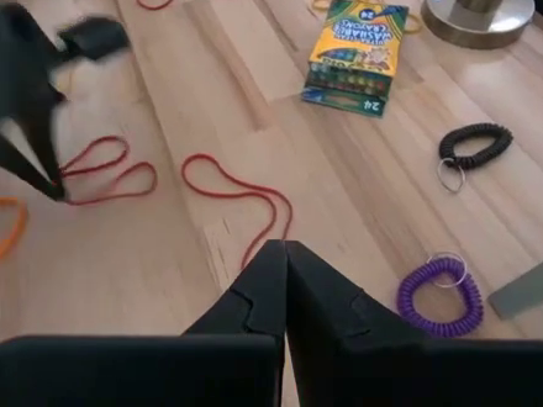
**Question:** For my lab report, what is the width of the yellow-and-green crayon box @ (357, 48)?
A: 70 millimeters
B: 146 millimeters
**Answer:** A

**Question:** Give me the longest visible dimension of the black coil @ (480, 130).
A: 13 millimeters
B: 59 millimeters
C: 36 millimeters
D: 22 millimeters
**Answer:** B

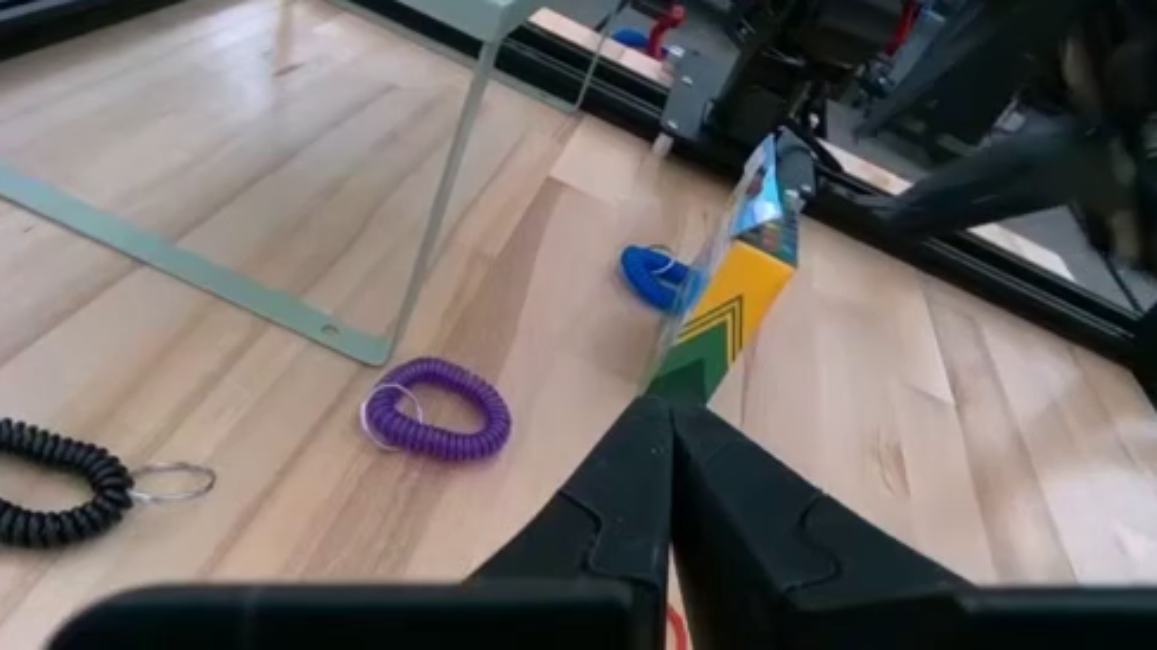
**Question:** For my lab report, what is the width of the purple coil @ (427, 440)?
A: 141 millimeters
B: 54 millimeters
C: 87 millimeters
D: 33 millimeters
**Answer:** B

